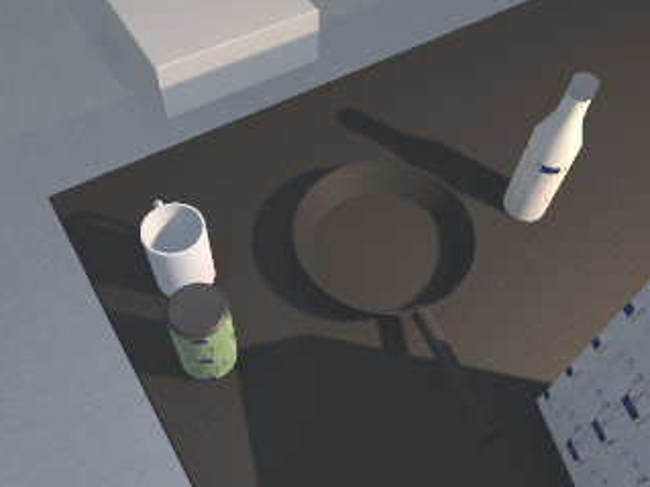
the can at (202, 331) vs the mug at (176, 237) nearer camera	The can
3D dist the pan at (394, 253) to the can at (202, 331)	305 millimetres
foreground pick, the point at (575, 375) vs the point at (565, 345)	The point at (575, 375)
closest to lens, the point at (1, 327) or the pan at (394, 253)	The pan at (394, 253)
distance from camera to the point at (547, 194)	832 millimetres
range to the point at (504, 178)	923 millimetres
